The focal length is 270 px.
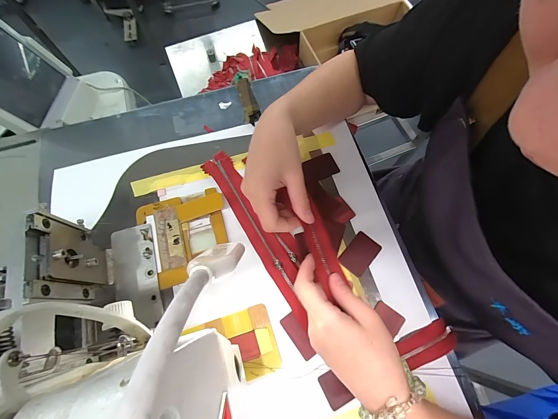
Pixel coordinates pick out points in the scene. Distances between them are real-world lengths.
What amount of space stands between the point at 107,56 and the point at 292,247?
5.522 ft

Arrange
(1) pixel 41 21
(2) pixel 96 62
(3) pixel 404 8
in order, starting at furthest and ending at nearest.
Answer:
(1) pixel 41 21, (2) pixel 96 62, (3) pixel 404 8

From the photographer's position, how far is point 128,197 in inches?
14.53

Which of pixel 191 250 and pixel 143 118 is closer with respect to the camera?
pixel 191 250

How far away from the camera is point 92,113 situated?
573mm

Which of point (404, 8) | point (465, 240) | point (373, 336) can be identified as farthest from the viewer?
point (404, 8)

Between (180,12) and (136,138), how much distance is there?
5.949ft

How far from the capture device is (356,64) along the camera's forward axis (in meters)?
0.361

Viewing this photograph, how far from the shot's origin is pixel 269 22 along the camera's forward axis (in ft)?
3.174

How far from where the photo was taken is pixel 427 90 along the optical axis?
0.807 ft

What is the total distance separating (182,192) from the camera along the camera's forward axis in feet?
1.230

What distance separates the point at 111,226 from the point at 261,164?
0.784 ft

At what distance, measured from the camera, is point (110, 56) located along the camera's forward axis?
1449mm

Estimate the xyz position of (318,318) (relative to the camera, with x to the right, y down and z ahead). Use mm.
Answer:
(35, 95, 235)

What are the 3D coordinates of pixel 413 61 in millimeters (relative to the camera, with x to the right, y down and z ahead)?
(130, -143, 260)

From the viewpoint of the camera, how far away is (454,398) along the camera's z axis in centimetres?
29.1

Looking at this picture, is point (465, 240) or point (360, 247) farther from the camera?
point (360, 247)

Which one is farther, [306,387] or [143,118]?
[143,118]

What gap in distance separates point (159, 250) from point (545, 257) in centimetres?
38.8

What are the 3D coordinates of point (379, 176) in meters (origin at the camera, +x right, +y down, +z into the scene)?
(0.208, -0.069, 0.558)

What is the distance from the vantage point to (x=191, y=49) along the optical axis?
81.0cm

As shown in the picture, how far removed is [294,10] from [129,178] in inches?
37.07

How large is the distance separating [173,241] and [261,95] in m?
0.273
